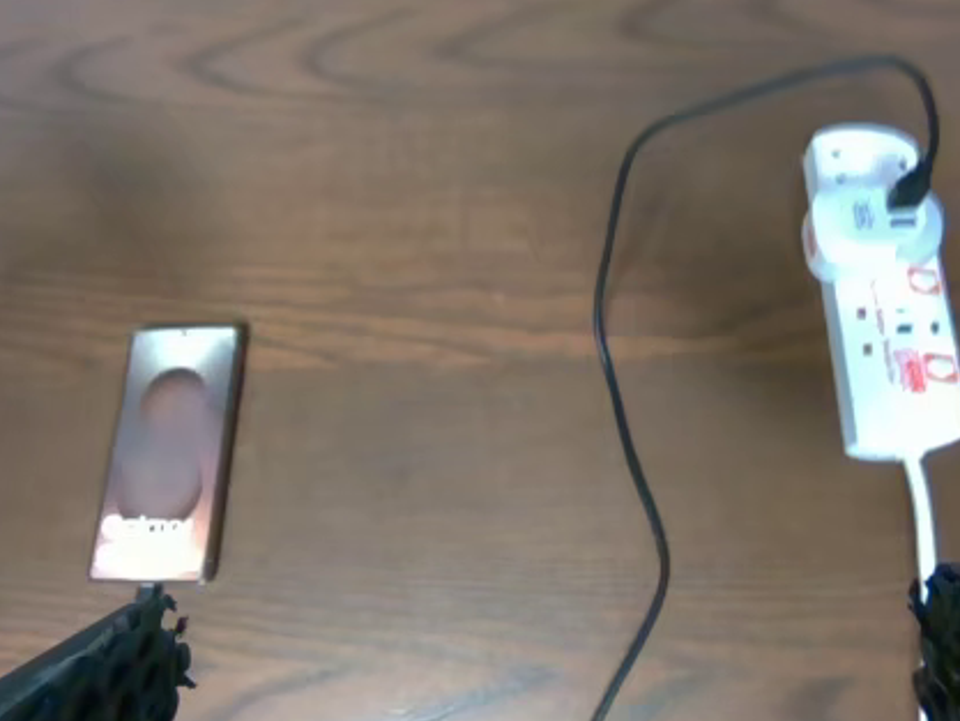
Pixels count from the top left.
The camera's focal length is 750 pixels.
Prompt: What's the range from the camera to the phone at pixel (x=155, y=544)?
Response: 44.4 cm

Prompt: Length of the phone at pixel (x=155, y=544)?
Response: 16.1 cm

